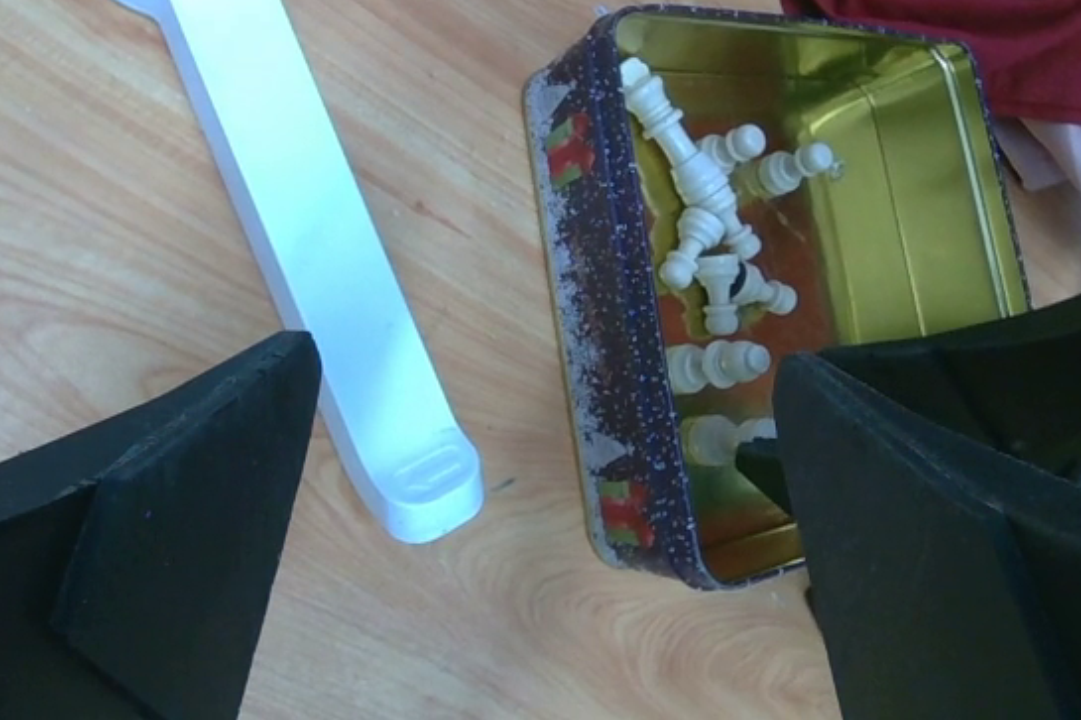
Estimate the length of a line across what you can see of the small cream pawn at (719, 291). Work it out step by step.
True size ≈ 2.7 cm
Endpoints: (719, 254), (719, 334)
Apparent size = 334 - 254 = 80 px
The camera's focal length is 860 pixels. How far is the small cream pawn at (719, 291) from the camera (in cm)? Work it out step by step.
Depth = focal length · true size / apparent size = 860 · 2.7 / 80 = 29.0 cm
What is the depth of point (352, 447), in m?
0.23
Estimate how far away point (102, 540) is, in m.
0.08
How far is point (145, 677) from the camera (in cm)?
8.8
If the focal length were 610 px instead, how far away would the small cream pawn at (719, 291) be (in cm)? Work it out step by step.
Depth = focal length · true size / apparent size = 610 · 2.7 / 80 = 20.6 cm
